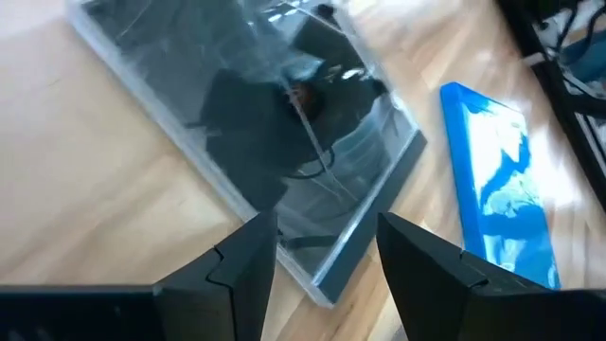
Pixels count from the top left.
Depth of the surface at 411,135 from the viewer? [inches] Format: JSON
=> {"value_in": 8.2}
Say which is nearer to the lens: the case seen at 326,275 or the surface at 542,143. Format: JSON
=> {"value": "case seen at 326,275"}
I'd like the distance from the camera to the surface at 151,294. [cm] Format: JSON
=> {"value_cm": 3.4}
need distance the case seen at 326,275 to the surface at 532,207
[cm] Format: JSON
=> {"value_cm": 24.1}
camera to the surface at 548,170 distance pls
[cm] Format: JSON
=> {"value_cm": 37.6}
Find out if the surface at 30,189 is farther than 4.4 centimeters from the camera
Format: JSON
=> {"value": true}
